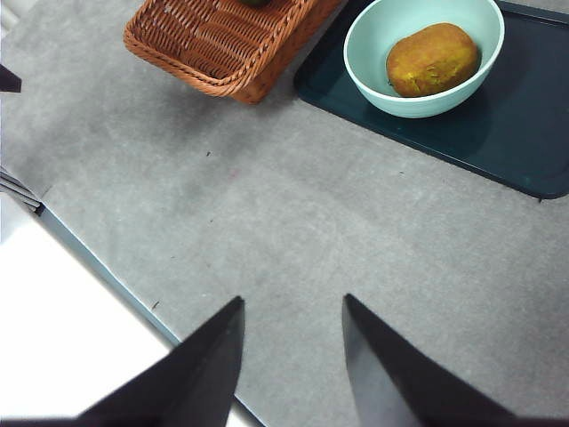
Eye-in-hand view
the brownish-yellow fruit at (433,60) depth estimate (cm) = 31.4
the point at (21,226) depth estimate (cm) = 46.6
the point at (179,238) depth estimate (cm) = 38.7
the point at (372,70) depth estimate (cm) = 36.0
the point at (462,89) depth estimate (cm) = 28.9
